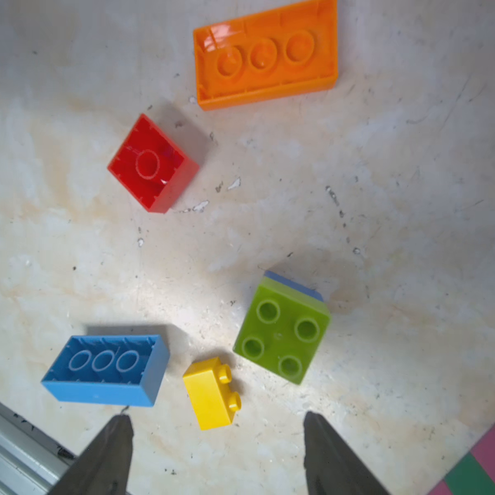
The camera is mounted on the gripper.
Which side of the small yellow brick at 213,393 needs a block so the blue long brick at 106,368 can't slide sideways into it, right or left, from the camera's view?
left
Which direction, as seen by the camera, would carry the small yellow brick at 213,393 away from the blue long brick at 106,368 rather than toward it: left or right?
right
Using the usual image convention with the origin at the top-left corner, which has a smaller row index: the blue long brick at 106,368 or the red square brick at 153,163?
the red square brick
